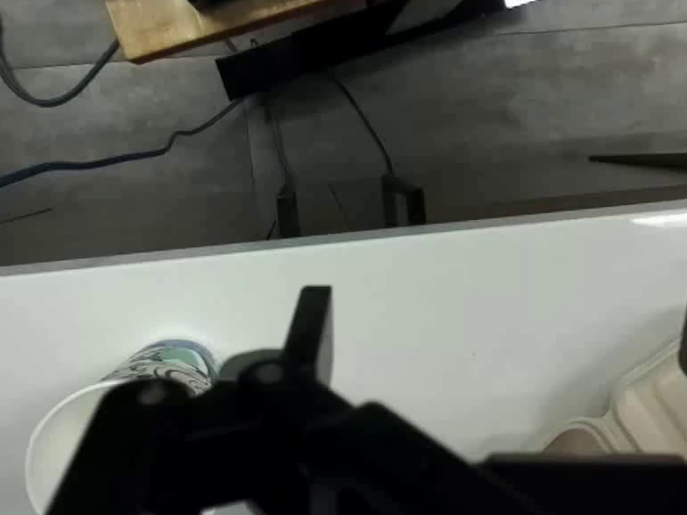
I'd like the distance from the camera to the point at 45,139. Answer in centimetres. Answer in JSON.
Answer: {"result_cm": 137}
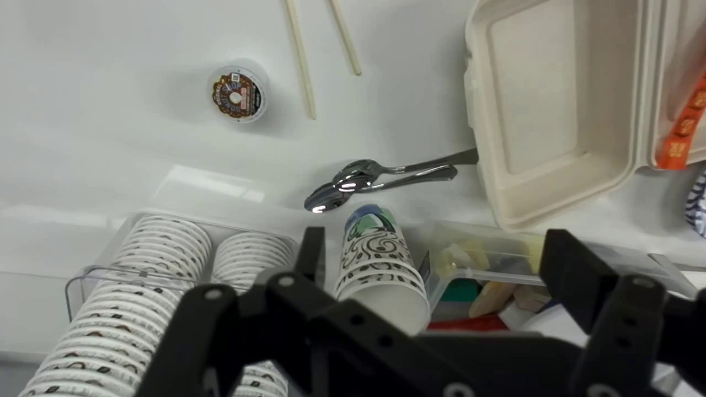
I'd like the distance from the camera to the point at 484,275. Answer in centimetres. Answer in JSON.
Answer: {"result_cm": 38}
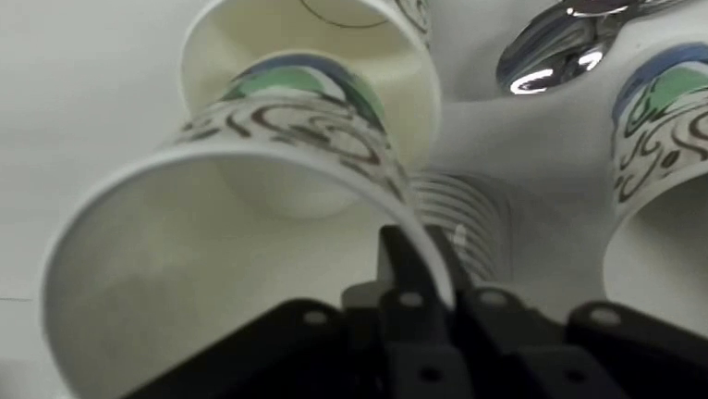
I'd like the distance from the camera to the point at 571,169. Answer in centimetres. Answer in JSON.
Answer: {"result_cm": 35}
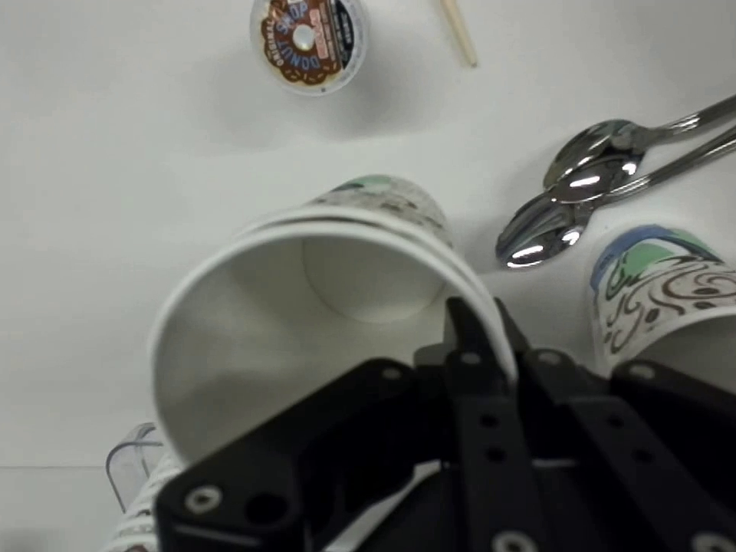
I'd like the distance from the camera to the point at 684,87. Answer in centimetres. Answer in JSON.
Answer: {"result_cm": 26}
